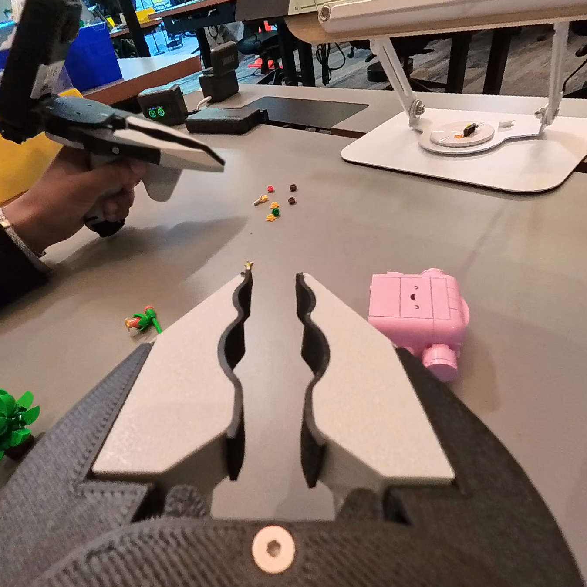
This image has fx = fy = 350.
What's the distance to the pink block build located at (418,309) from the camera position?
a) 19.0 cm
b) 179.5 cm
c) 40.1 cm
d) 84.9 cm
Answer:
a)
Under 760 cm from the camera, the surface at (366,73)?
a) Yes
b) No
Answer:
a)
From where this photo was taken, how far away is the surface at (414,410)?
a) 0.8 cm
b) 7.6 cm
c) 3.6 cm
d) 1.7 cm
Answer:
b)
Judging from the image, how far is the flower located at (143,318) from the surface at (147,465)?
a) 14.6 cm
b) 21.5 cm
c) 9.9 cm
Answer:
b)
Can you tell how far the flower located at (143,318) is from the camera?
a) 47.7 cm
b) 25.8 cm
Answer:
b)
The surface at (576,495) closer than 40 cm to the lens?
a) Yes
b) No
Answer:
a)
I'd like the distance from the camera to the surface at (163,149).
a) 45.6 cm
b) 31.2 cm
Answer:
b)
From the viewpoint of this shot, is the surface at (3,396) under 10 cm away?
a) Yes
b) No
Answer:
b)
